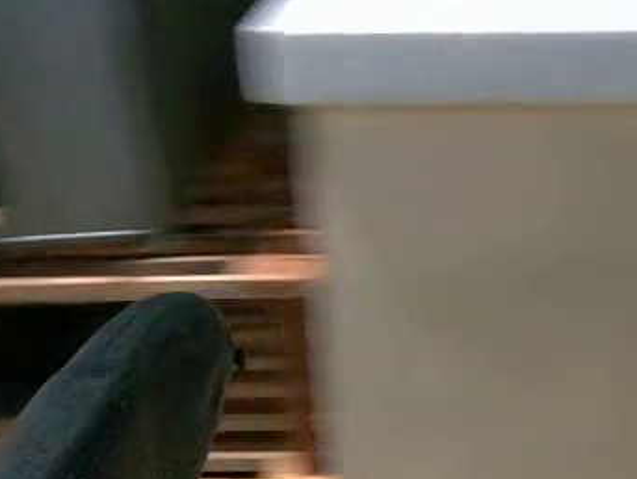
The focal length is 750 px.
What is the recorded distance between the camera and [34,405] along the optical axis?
0.07m

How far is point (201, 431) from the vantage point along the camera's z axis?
0.305ft

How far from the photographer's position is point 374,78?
1.336 feet

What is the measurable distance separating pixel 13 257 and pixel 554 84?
380 mm

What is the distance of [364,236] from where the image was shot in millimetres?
451

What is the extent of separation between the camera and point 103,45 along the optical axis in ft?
1.56

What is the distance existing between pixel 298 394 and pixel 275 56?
26.3cm

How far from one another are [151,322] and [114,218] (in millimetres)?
458

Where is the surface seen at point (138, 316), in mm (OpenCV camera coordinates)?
(-20, 9, 88)

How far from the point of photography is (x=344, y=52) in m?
0.40

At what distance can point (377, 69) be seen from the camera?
1.329 ft

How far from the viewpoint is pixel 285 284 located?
0.52 m

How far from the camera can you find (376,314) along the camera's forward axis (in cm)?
47.7

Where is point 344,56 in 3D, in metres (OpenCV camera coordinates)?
(0.015, -0.096, 0.404)

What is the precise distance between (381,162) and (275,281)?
13.8 cm

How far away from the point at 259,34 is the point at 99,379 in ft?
1.15

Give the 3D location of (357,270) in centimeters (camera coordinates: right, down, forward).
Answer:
(2.5, 1.9, 46.3)
